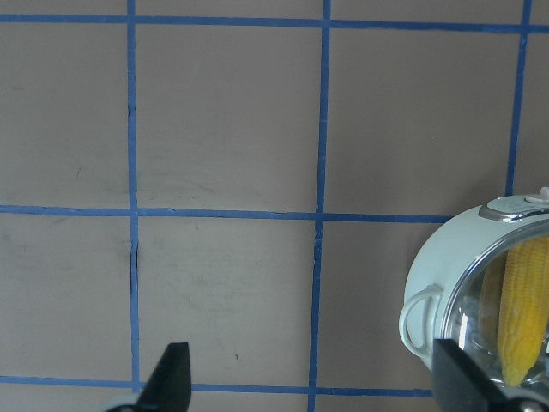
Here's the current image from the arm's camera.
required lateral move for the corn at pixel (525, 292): Right
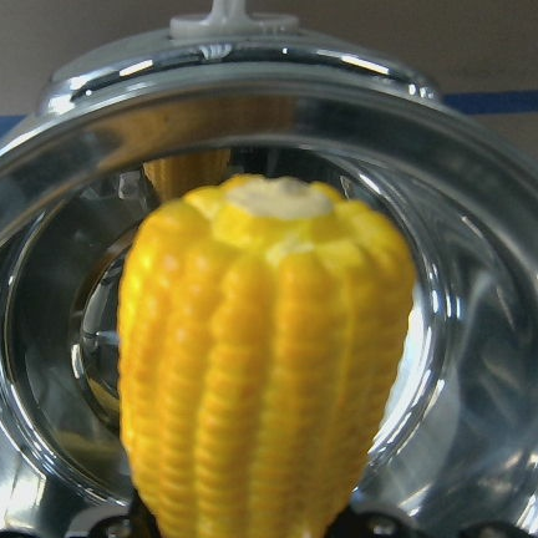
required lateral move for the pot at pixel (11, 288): Left
